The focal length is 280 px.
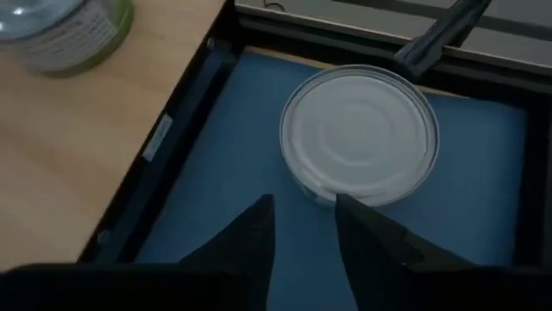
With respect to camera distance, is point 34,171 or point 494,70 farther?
point 494,70

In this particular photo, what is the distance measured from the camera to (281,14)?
8.04 inches

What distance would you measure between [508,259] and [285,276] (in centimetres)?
12.1

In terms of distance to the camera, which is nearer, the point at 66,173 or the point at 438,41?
the point at 66,173

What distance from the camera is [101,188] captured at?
0.142m

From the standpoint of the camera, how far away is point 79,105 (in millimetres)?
164

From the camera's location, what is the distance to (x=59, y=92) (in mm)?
170

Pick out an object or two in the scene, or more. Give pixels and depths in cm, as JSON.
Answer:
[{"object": "plain silver-topped can", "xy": [360, 133], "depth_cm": 14.9}]

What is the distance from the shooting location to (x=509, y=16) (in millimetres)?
207

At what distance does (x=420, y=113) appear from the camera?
0.505 ft

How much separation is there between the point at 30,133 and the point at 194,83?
9.8cm

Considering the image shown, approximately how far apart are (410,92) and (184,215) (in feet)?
0.511

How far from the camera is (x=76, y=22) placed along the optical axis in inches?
5.94

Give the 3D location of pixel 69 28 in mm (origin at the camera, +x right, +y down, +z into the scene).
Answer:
(-113, -69, 151)

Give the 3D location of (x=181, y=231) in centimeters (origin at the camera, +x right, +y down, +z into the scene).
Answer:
(-6.0, 4.6, 17.6)

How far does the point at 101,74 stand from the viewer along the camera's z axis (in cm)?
17.2

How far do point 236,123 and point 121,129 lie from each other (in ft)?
0.243

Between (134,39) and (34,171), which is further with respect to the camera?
(134,39)
